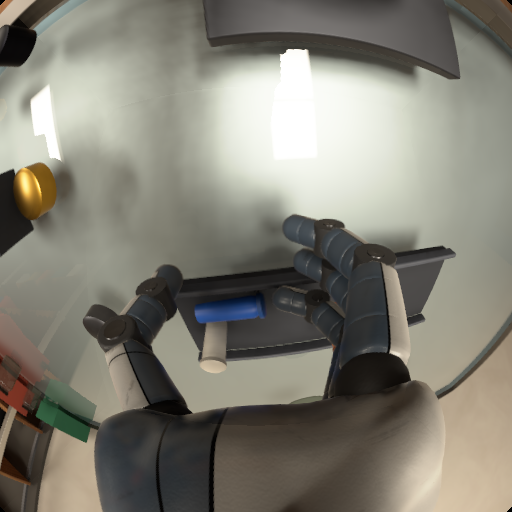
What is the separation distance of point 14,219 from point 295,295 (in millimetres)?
245

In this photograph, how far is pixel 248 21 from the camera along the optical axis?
63 millimetres

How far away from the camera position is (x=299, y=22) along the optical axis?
0.064 metres

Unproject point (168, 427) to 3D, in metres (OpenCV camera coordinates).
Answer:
(-0.017, 0.032, 0.029)

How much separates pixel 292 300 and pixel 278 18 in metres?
0.165

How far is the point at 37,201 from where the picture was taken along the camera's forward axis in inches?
3.83

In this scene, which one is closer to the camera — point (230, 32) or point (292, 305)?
point (230, 32)

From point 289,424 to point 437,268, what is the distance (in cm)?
22.5

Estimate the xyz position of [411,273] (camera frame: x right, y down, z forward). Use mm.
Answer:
(144, 16, 164)

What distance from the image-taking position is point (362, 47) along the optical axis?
7.4 centimetres

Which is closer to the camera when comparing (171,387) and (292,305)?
(171,387)

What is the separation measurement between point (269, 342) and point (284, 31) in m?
0.240

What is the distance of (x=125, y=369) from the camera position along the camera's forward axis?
0.200 feet

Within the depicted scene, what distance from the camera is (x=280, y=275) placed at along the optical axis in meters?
0.150

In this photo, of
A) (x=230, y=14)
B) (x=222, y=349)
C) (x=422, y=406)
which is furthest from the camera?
(x=222, y=349)

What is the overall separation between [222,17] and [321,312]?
17.3 cm

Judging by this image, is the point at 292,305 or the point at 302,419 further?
the point at 292,305

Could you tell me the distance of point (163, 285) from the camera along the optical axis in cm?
10.8

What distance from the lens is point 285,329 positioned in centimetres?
18.9

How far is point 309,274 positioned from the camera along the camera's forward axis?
0.124m

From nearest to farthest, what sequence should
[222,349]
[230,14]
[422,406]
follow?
[422,406] → [230,14] → [222,349]

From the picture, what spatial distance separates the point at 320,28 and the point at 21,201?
0.775 ft

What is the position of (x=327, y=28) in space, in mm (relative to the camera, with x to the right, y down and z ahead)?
(39, -123, 65)
